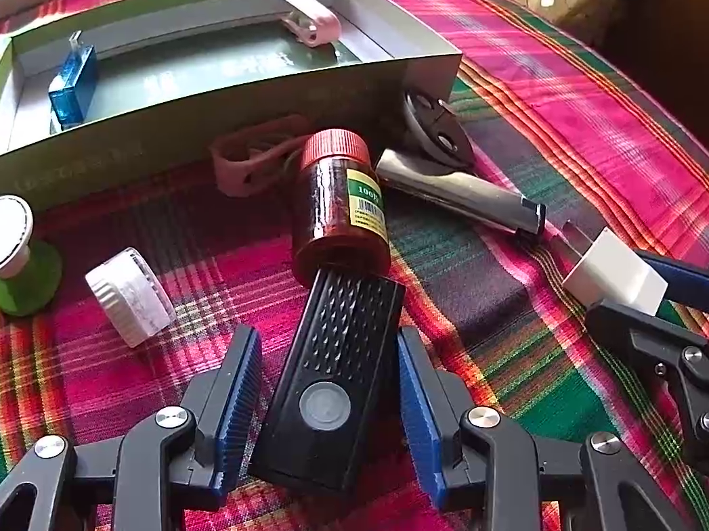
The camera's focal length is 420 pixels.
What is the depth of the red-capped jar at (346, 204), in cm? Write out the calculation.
Real size ~ 2.9 cm
Edge pixels: (293, 212), (382, 199)
Apparent size = sqrt((382 - 293)**2 + (212 - 199)**2) = 90 px
Distance from the camera = focal length * real size / apparent size = 420 * 2.9 / 90 = 13.5 cm
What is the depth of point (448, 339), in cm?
13.3
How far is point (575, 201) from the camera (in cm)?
18.4
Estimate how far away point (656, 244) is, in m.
0.17
